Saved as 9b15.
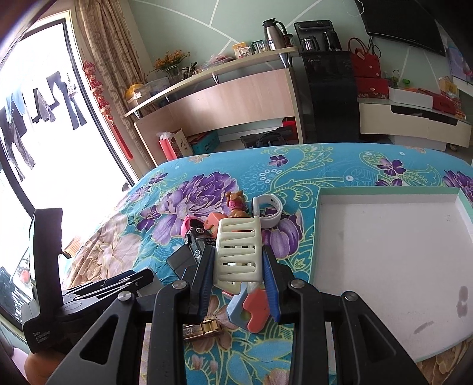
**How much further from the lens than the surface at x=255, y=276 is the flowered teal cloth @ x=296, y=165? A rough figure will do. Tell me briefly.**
24 centimetres more distance.

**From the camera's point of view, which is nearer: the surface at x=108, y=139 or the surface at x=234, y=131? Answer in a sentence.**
The surface at x=108, y=139 is nearer.

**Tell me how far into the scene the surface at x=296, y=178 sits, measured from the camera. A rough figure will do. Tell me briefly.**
Maybe 32 centimetres.

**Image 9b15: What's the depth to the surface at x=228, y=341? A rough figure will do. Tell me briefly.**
Maybe 15 centimetres.

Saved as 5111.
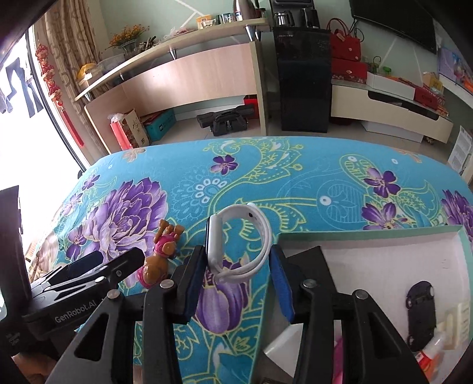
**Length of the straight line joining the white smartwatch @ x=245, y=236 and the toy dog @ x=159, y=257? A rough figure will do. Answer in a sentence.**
That's roughly 10 centimetres.

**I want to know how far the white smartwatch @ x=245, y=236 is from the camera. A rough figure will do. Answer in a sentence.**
That's 20 centimetres.

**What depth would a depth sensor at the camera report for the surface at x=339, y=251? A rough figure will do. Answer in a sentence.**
I'd estimate 16 centimetres.

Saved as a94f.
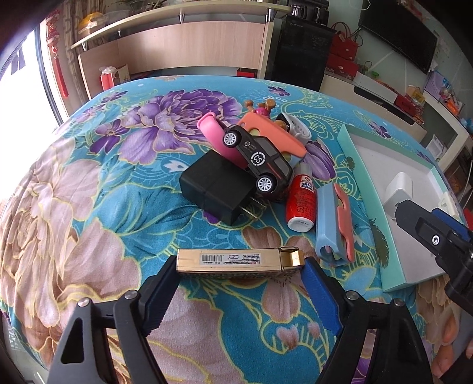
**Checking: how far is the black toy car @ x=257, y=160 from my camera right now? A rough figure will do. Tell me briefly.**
Roughly 13 centimetres.

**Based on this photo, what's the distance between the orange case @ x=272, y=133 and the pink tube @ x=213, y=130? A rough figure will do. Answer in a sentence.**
The distance is about 5 centimetres.

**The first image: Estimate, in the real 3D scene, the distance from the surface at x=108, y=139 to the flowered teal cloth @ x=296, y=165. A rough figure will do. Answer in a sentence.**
It comes to 163 centimetres.

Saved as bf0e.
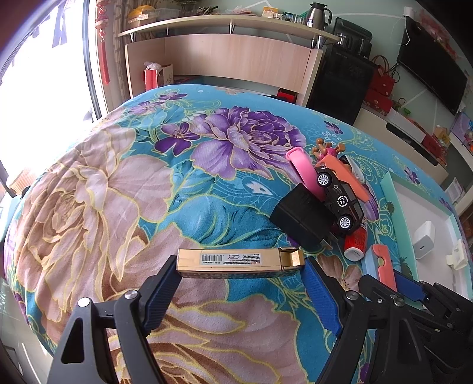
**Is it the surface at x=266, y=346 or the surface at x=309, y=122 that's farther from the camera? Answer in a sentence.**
The surface at x=309, y=122 is farther.

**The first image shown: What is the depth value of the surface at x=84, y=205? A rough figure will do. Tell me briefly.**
Maybe 131 centimetres.

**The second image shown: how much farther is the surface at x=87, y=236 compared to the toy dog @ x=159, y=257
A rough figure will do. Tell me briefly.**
Something like 7 centimetres.

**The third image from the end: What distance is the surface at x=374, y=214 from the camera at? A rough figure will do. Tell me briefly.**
18 centimetres, roughly.

